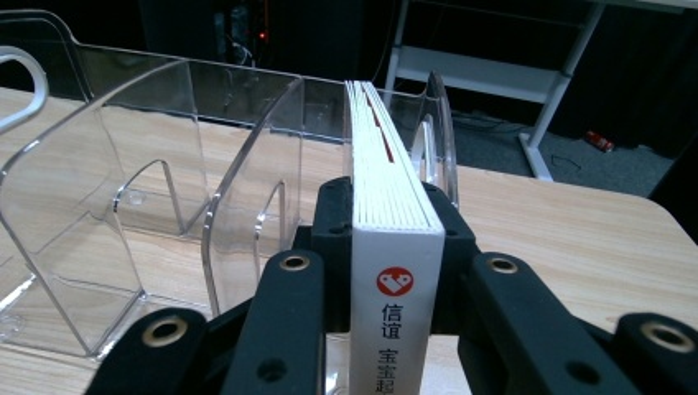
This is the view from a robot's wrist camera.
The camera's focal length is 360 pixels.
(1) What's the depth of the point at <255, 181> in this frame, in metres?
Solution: 0.168m
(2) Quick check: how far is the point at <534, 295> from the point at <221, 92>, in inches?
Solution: 8.9in
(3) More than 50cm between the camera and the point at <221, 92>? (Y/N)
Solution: N
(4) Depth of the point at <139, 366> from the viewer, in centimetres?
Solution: 5.1cm
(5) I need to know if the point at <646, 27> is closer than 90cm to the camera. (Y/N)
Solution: N
